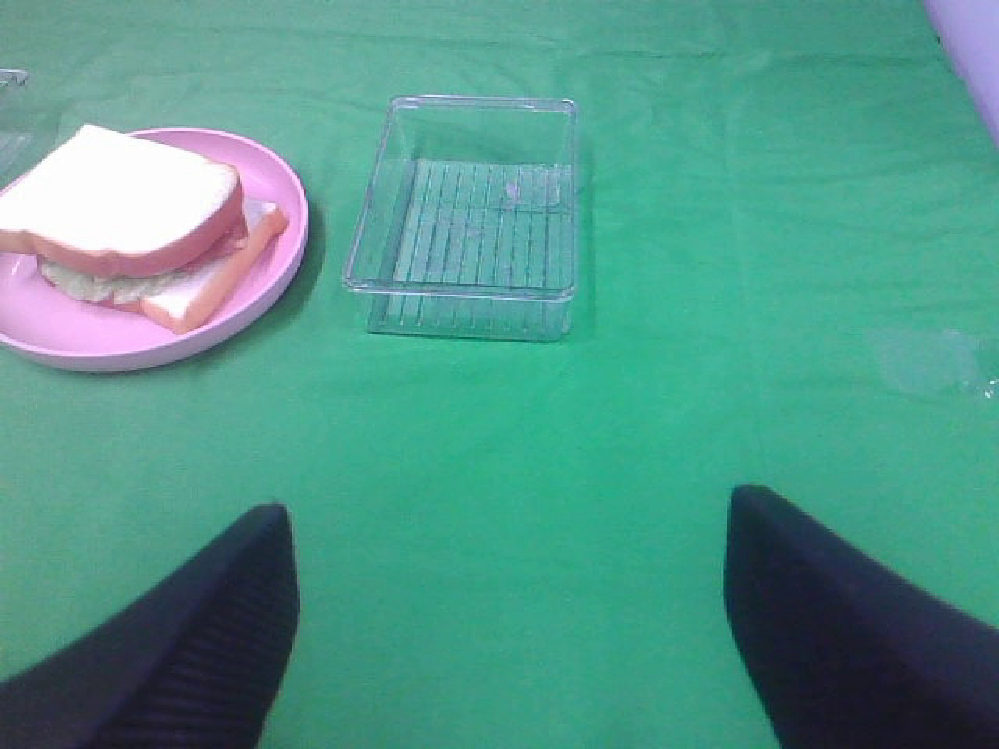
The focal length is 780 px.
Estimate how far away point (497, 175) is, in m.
0.567
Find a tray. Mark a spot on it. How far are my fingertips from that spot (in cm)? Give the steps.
Where the fingertips would meet: pixel (501, 548), depth ≈ 12.0 cm
Tray: pixel (467, 216), depth ≈ 53.8 cm
Ahead = object depth - fingertip depth = 53.8 - 12.0 = 41.8 cm
Right of the fingertips ≈ -2.3 cm
Down from the fingertips ≈ -12.1 cm
Total distance = √(ahead² + right² + down²) = √(41.8² + (-2.3)² + (-12.1)²) = 43.6 cm
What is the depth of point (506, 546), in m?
0.380
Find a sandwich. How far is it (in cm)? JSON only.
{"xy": [136, 216], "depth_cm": 46.2}
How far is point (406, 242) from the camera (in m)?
0.519
